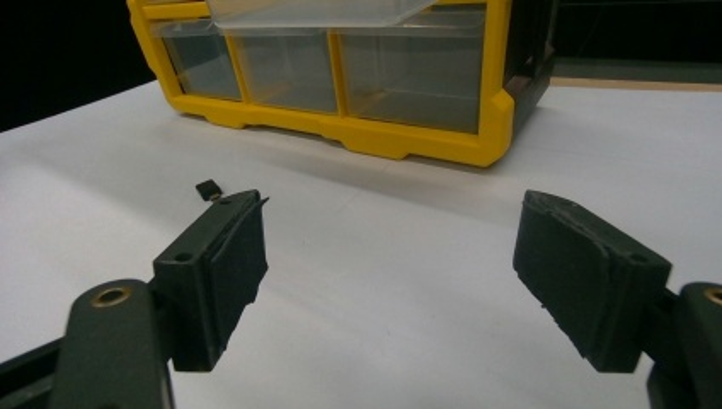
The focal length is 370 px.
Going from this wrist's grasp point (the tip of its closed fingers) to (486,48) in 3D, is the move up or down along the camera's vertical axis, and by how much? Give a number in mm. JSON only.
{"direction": "up", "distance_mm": 96}

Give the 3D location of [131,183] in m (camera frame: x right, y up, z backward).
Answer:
(-0.196, 0.018, -0.315)

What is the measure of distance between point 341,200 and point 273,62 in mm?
155

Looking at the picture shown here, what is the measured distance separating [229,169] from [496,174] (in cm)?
21.4

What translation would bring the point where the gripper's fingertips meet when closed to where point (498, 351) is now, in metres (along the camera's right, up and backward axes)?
(0.048, -0.054, -0.039)

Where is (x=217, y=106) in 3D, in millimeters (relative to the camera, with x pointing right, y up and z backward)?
(-151, 103, -388)

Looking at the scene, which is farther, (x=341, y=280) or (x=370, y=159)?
(x=370, y=159)

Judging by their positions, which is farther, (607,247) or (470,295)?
(470,295)

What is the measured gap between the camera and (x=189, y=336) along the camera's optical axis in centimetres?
7.0

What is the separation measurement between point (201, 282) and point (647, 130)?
34.3 centimetres

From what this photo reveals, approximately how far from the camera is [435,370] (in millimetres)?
149

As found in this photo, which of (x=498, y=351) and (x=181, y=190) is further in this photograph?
(x=181, y=190)

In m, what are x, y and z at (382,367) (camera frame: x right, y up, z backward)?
(0.009, -0.067, -0.152)

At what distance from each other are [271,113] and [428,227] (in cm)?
20.4

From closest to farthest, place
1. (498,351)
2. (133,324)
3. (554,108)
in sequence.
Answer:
(133,324) → (498,351) → (554,108)

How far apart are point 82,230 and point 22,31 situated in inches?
23.20

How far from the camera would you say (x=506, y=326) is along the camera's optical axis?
0.528 feet

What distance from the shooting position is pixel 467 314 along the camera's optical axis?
16.8 cm

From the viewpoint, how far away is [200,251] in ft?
0.231

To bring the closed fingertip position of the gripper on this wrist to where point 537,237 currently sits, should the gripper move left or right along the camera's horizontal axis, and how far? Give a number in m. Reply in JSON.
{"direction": "right", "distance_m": 0.036}

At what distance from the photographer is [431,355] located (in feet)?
0.505

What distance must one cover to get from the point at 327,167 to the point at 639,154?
0.226 m

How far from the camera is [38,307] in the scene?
0.203 meters

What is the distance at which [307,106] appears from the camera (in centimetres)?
33.0

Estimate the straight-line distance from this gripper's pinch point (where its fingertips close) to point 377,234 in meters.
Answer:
0.110

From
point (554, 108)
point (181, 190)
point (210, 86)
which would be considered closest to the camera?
point (181, 190)

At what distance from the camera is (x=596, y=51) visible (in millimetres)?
1429
